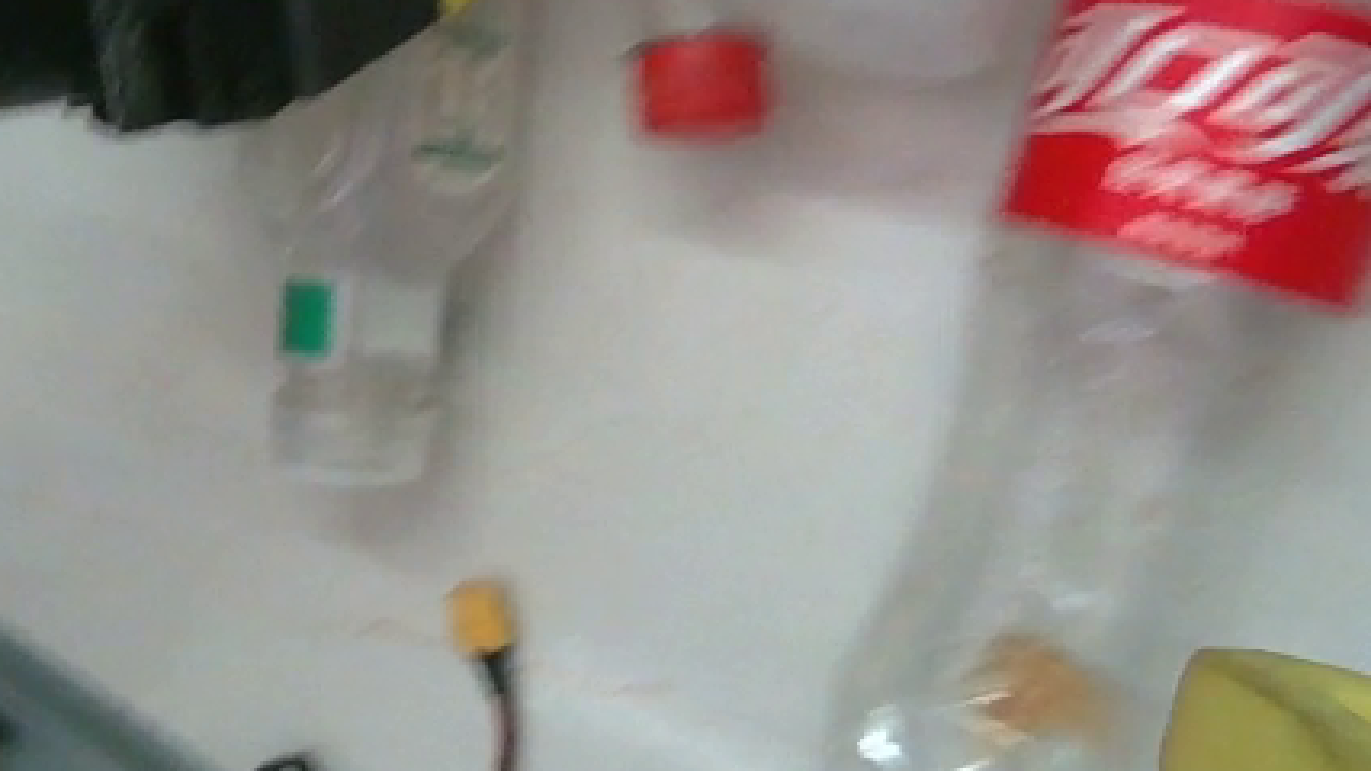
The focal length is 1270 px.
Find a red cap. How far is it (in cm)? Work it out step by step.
Pixel: (704, 91)
Opposite edges: (637, 91), (765, 82)
Size in pixels = sqrt((765 - 637)^2 + (91 - 82)^2) = 128 px
Real size ≈ 2.7 cm
Distance = focal length * real size / size in pixels = 1270 * 2.7 / 128 = 26.8 cm
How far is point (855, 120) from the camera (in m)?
0.288
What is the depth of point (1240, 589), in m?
0.239
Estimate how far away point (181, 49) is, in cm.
24.4
